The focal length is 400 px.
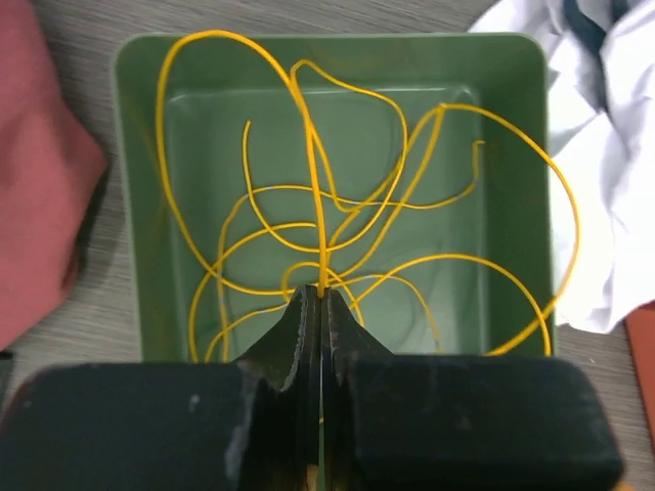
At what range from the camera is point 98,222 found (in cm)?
21.1

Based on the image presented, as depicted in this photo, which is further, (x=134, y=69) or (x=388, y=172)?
(x=388, y=172)

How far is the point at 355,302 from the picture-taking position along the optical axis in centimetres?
22.8

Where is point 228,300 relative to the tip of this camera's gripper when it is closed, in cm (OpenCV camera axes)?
(-5.1, 1.0, 7.0)

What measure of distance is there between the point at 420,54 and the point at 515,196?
0.084m

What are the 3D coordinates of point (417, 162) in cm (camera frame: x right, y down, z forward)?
(5.0, -4.9, 22.8)

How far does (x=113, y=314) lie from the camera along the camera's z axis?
214mm

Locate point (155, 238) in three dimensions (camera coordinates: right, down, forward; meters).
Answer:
(-0.081, -0.004, 0.187)

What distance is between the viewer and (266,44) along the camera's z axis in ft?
0.549

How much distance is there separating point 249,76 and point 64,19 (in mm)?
101

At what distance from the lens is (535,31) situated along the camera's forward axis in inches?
8.58

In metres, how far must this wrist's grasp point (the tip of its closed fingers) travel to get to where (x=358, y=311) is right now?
0.084

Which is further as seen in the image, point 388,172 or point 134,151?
point 388,172

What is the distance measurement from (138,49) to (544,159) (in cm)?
17.8

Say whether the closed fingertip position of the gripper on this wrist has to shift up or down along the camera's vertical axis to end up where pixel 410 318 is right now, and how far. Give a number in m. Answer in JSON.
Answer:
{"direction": "down", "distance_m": 0.023}

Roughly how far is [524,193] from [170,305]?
0.184 meters

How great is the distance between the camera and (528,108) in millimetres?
185

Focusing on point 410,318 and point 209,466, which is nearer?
point 209,466

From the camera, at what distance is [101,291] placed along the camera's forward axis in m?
0.213

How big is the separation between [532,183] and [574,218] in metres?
0.025

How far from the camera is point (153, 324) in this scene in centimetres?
17.7

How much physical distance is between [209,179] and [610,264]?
21.3 centimetres

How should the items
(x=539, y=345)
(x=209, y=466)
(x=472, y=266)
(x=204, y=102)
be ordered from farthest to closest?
(x=472, y=266) → (x=204, y=102) → (x=539, y=345) → (x=209, y=466)

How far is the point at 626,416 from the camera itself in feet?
0.847

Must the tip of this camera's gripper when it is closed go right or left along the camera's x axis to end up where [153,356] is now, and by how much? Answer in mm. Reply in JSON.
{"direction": "left", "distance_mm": 73}

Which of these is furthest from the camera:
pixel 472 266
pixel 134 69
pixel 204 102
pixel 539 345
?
pixel 472 266

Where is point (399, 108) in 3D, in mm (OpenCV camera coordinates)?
(40, -78, 224)
